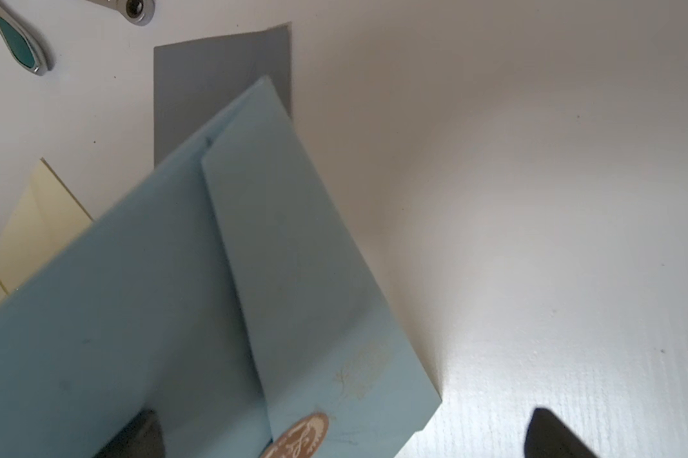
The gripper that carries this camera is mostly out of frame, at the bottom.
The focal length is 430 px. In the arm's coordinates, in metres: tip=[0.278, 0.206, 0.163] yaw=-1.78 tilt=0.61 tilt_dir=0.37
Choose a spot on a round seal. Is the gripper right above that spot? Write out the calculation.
Round seal: pixel (291, 448)
Going straight down, the gripper lands at: (440, 301)
Offset right in the picture ≈ -0.036 m
Offset up in the picture ≈ -0.032 m
Picture right, in the arm's axes = (cos(yaw), sin(yaw)) = (cos(-1.78), sin(-1.78)) = (-0.208, -0.978)
Picture up, in the arm's axes = (-sin(yaw), cos(yaw)) = (0.978, -0.208)
Move = offset right × picture right + offset up × picture up = -0.036 × (-0.208, -0.978) + (-0.032) × (0.978, -0.208) = (-0.024, 0.042) m
Target = tip + move = (0.278, 0.206) + (-0.024, 0.042) = (0.254, 0.248) m
Distance to move = √((-0.024)² + 0.042²) = 0.048 m
Lined up (within 0.02 m)? 0.048 ≥ 0.02, so no
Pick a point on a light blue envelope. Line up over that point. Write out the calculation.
Light blue envelope: pixel (113, 349)
Going straight down, the gripper lands at: (440, 301)
Offset right in the picture ≈ -0.036 m
Offset up in the picture ≈ 0.022 m (as if seen from straight overhead; perspective puts the point's pixel below the landing spot)
Picture right, in the arm's axes = (cos(yaw), sin(yaw)) = (cos(-1.78), sin(-1.78)) = (-0.208, -0.978)
Picture up, in the arm's axes = (-sin(yaw), cos(yaw)) = (0.978, -0.208)
Move = offset right × picture right + offset up × picture up = -0.036 × (-0.208, -0.978) + 0.022 × (0.978, -0.208) = (0.029, 0.031) m
Target = tip + move = (0.278, 0.206) + (0.029, 0.031) = (0.307, 0.237) m
Distance to move = √(0.029² + 0.031²) = 0.042 m
Lined up before moving (within 0.02 m)? 0.042 ≥ 0.02, so no
